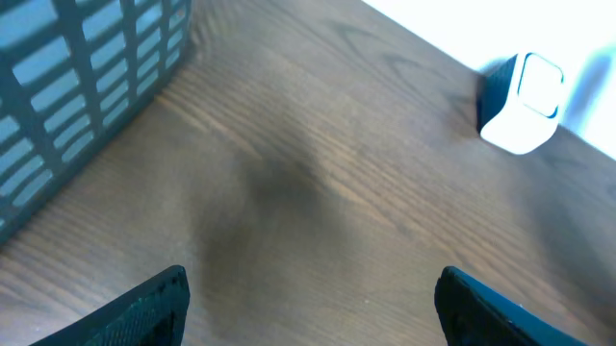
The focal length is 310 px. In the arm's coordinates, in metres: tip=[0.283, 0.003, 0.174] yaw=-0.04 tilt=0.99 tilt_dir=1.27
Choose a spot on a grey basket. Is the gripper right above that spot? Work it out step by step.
Grey basket: pixel (92, 51)
Going straight down, the gripper lands at: (223, 314)
Error right in the image ≈ -0.101 m
Error up in the image ≈ 0.116 m
Image right, in the arm's axes = (cos(yaw), sin(yaw)) = (cos(-0.04), sin(-0.04)) = (0.999, -0.040)
Image up, in the arm's axes = (-sin(yaw), cos(yaw)) = (0.040, 0.999)
Move = error right × image right + error up × image up = -0.101 × (0.999, -0.040) + 0.116 × (0.040, 0.999) = (-0.096, 0.120) m
Goal = tip + move = (0.283, 0.003) + (-0.096, 0.120) = (0.187, 0.123) m
Distance to move = √((-0.096)² + 0.120²) = 0.154 m
Lined up (within 0.02 m)? 0.154 ≥ 0.02, so no
